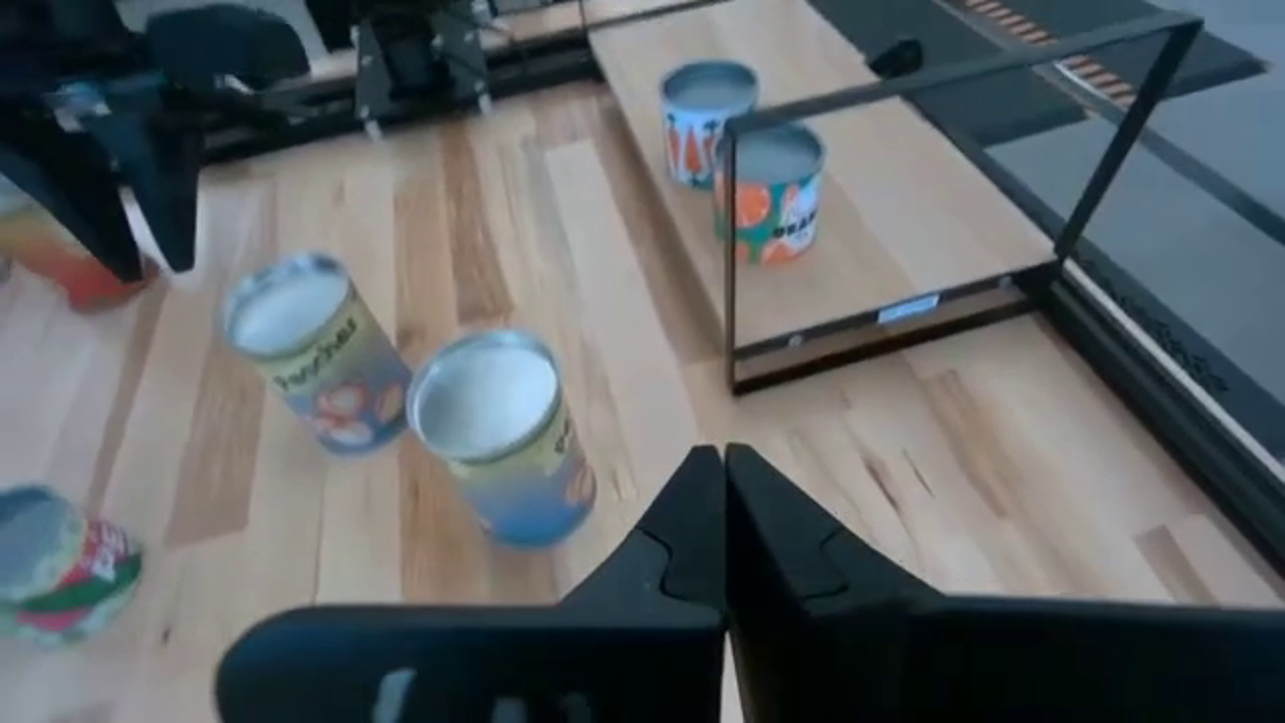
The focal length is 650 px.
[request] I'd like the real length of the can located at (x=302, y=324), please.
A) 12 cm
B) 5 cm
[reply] A
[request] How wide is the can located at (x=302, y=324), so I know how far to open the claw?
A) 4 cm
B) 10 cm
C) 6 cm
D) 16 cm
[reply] C
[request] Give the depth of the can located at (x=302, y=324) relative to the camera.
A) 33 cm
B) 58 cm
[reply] A
